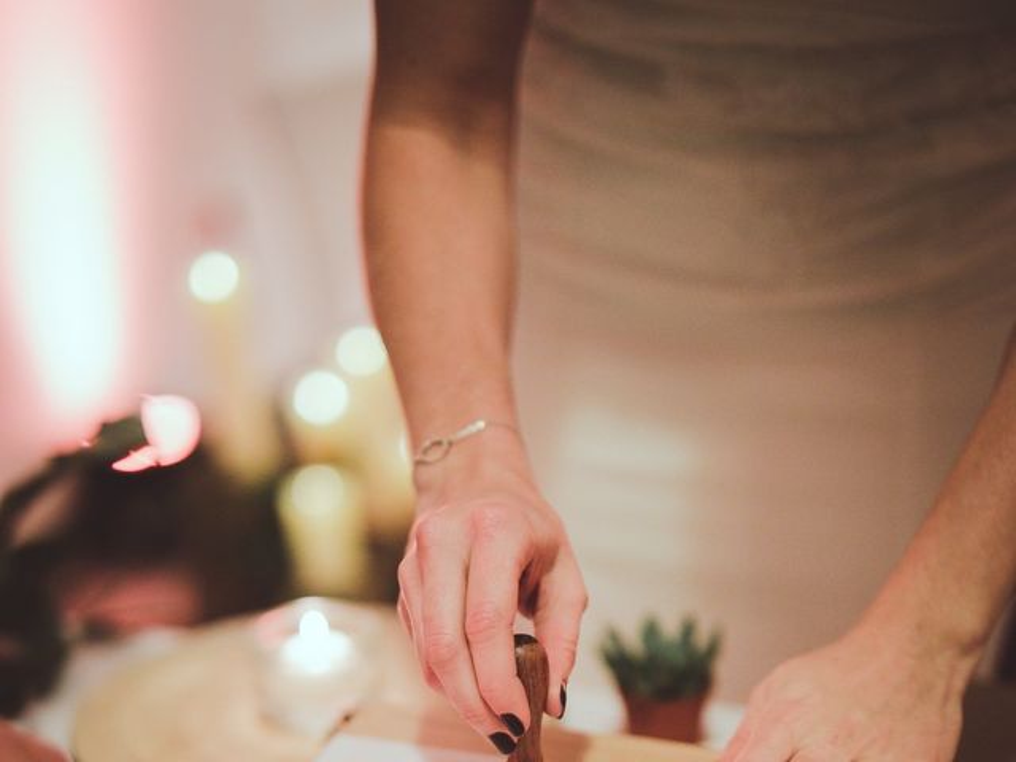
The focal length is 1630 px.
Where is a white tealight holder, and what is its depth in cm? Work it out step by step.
Position in the image: (313, 664)
Edge pixels: (311, 737), (313, 599)
Apparent size = sqrt((313 - 311)^2 + (737 - 599)^2) = 138 px
Real size ≈ 8.1 cm
Depth = focal length * real size / apparent size = 1630 * 8.1 / 138 = 95.7 cm
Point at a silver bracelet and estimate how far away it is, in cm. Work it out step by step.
Position in the image: (446, 442)
Edge pixels: (413, 459), (513, 426)
Apparent size = sqrt((513 - 413)^2 + (459 - 426)^2) = 105 px
Real size ≈ 5.5 cm
Depth = focal length * real size / apparent size = 1630 * 5.5 / 105 = 85.4 cm
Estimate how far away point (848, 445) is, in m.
1.077
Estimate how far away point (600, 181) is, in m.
1.071
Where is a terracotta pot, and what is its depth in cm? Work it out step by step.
Position in the image: (665, 718)
Edge pixels: (627, 711), (700, 721)
Apparent size = sqrt((700 - 627)^2 + (721 - 711)^2) = 74 px
Real size ≈ 4.2 cm
Depth = focal length * real size / apparent size = 1630 * 4.2 / 74 = 92.5 cm
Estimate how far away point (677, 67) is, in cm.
102.0
